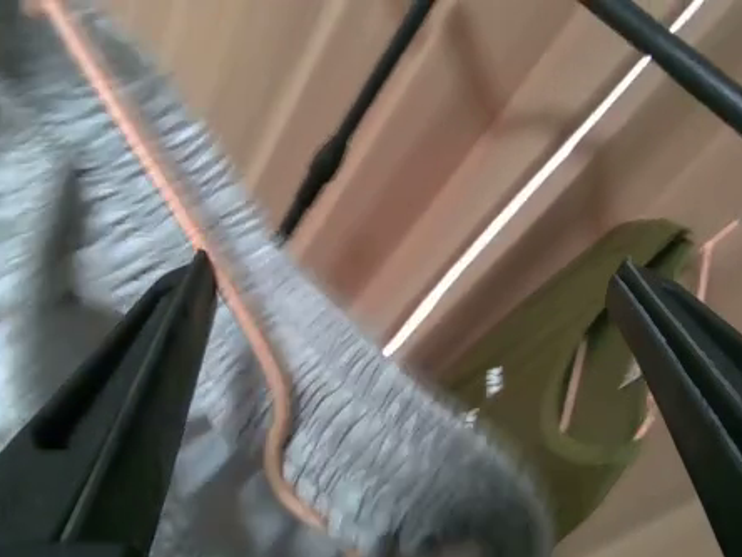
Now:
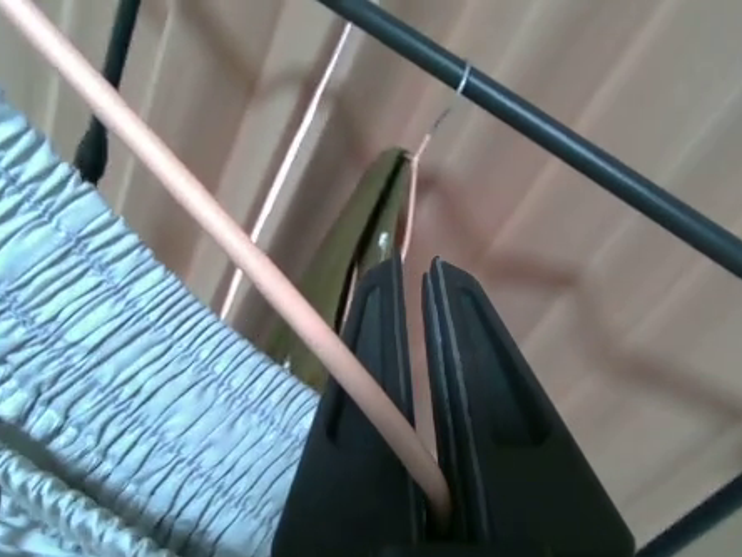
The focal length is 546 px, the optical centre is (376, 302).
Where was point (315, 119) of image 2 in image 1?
[560, 168]
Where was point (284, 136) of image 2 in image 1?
[519, 177]
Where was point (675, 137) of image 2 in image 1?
out of view
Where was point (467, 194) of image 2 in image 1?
[716, 286]
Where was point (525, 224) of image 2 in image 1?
out of view
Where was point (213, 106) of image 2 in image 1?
[451, 131]
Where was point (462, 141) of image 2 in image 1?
[729, 226]
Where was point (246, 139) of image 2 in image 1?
[475, 171]
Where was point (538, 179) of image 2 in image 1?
out of view
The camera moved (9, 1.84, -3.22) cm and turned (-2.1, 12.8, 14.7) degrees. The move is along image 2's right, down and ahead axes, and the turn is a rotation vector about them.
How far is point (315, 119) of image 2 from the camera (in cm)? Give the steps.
In image 1: (560, 168)
Lens distortion: small
With the camera's turn undone = (560, 168) rotated by (2.1, -12.8, -14.7) degrees = (394, 127)
Disparity in x = 394 − 315 = 79 px
Pixels from centre = 394 − 376 = 18 px
Depth = (focal length × move right − pixels from centre × move ahead) ÷ disparity = (546 × 9 − 18 × (-3.22)) ÷ 79 = (4914 − (-57.96)) ÷ 79 = 4971.96 ÷ 79 = 62.9 cm
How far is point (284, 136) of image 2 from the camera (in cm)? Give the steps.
In image 1: (519, 177)
Lens distortion: small
With the camera's turn undone = (519, 177) rotated by (2.1, -12.8, -14.7) degrees = (358, 143)
Disparity in x = 358 − 284 = 74 px
Pixels from centre = 358 − 376 = -18 px
Depth = (focal length × move right − pixels from centre × move ahead) ÷ disparity = (546 × 9 − (-18) × (-3.22)) ÷ 74 = (4914 − 57.96) ÷ 74 = 4856.04 ÷ 74 = 65.6 cm
